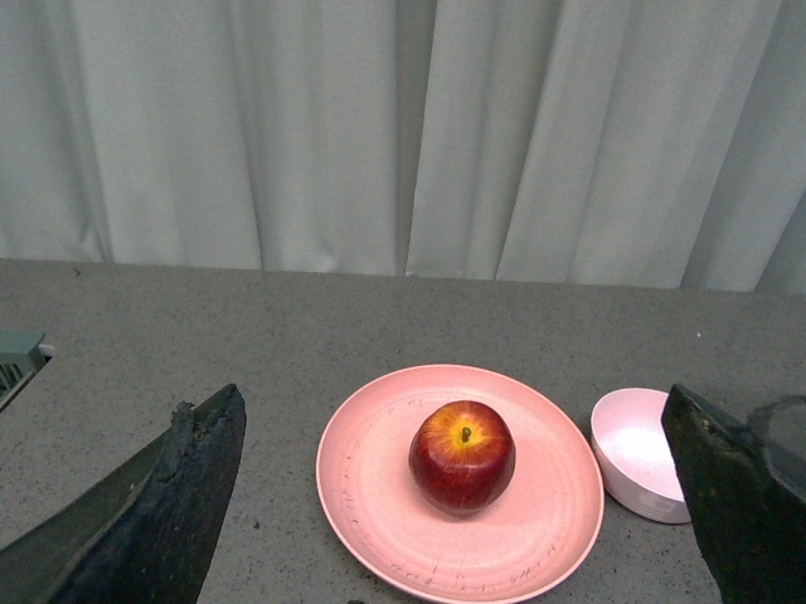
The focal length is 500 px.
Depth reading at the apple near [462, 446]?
14.3 inches
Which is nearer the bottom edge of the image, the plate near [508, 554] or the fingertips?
the plate near [508, 554]
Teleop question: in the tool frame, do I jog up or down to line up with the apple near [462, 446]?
down
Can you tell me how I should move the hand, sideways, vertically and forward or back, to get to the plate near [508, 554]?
right: 2.7 inches, down: 10.7 inches and forward: 5.9 inches
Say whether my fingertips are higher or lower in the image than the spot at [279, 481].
higher
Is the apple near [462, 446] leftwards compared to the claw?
no
